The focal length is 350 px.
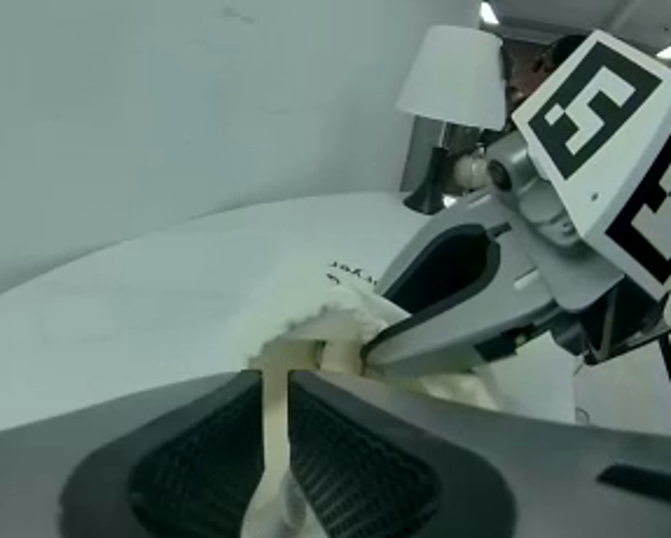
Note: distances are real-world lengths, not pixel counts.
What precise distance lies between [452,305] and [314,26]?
24.12 inches

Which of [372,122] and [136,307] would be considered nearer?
[136,307]

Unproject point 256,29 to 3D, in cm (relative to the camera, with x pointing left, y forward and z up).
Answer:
(11.4, 45.1, 36.7)

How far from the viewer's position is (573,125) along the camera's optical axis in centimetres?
12.6

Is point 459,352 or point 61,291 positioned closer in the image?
point 459,352

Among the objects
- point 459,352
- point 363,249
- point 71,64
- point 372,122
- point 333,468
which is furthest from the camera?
point 372,122

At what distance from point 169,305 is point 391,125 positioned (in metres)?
0.927

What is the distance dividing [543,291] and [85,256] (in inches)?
18.05

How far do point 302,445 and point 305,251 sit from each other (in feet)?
1.297

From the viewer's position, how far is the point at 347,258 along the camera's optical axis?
1.644 ft

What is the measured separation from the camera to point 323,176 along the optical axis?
0.804 metres

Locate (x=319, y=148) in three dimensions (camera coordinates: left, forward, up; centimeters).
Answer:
(3.2, 74.0, 26.3)

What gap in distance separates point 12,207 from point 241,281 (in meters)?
0.271

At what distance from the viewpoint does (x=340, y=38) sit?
2.100 ft

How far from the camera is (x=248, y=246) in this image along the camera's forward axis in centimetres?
47.9

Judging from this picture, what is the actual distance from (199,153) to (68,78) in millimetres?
218

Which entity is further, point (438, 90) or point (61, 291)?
point (438, 90)

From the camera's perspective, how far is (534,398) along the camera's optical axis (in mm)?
327

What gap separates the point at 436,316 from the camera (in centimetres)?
17.4

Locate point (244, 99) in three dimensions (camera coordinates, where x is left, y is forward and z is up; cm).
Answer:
(14.0, 49.6, 26.6)

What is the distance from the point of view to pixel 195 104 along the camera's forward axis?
16.63 inches

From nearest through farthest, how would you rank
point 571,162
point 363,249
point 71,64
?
point 571,162, point 71,64, point 363,249

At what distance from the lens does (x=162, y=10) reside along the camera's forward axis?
31.6 centimetres
